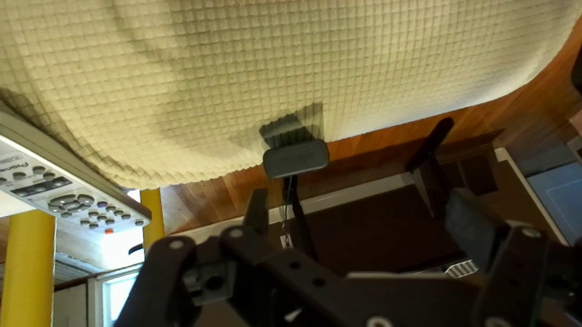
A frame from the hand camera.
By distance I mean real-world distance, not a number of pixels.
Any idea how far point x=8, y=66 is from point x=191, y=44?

Straight-line distance, point x=8, y=66 to point x=191, y=44: 102mm.

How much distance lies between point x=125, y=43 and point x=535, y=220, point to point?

Measured in 3D, the distance from point x=125, y=43 to point x=535, y=220 is 3009mm.

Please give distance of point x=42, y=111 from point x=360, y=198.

Measured in 3D, the distance from point x=42, y=111 to point x=360, y=198 is 2414mm.

